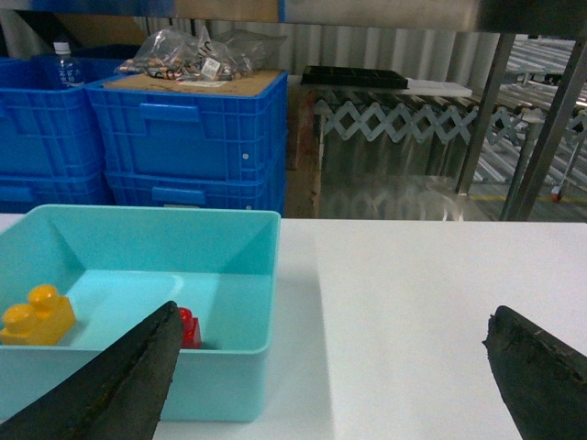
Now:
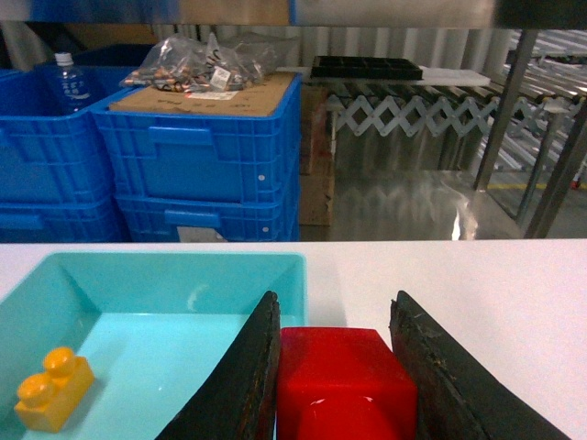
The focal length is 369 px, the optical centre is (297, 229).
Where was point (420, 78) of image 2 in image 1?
[406, 87]
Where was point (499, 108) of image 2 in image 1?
[478, 115]
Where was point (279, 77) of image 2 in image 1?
[267, 72]
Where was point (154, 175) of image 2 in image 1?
[143, 152]
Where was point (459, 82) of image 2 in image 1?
[442, 92]
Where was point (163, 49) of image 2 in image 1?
[157, 38]
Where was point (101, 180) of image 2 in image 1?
[92, 155]
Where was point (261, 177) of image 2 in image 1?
[245, 155]
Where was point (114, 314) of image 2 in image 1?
[97, 271]
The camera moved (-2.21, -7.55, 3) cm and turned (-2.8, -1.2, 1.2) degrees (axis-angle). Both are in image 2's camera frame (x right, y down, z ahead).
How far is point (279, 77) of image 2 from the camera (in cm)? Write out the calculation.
Match in image 1: (267, 72)
Lens distortion: small
Corrected for the turn = (267, 72) rotated by (2.8, 1.2, -1.2) degrees = (271, 51)
Parallax in y = 51 - 77 = -26 px
Pixels from centre = 51 - 229 = -178 px
Depth = (focal length * move down - pixels from centre * move ahead) / parallax = (369 * (-7.55) - (-178) * 3) / (-26) = (-2785.95 - (-534)) / (-26) = -2251.95 / (-26) = 86.6 cm
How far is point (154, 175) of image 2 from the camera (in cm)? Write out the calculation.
Match in image 1: (143, 152)
Lens distortion: small
Corrected for the turn = (143, 152) rotated by (2.8, 1.2, -1.2) degrees = (149, 137)
Parallax in y = 137 - 175 = -38 px
Pixels from centre = 137 - 229 = -92 px
Depth = (focal length * move down - pixels from centre * move ahead) / parallax = (369 * (-7.55) - (-92) * 3) / (-38) = (-2785.95 - (-276)) / (-38) = -2509.95 / (-38) = 66.1 cm
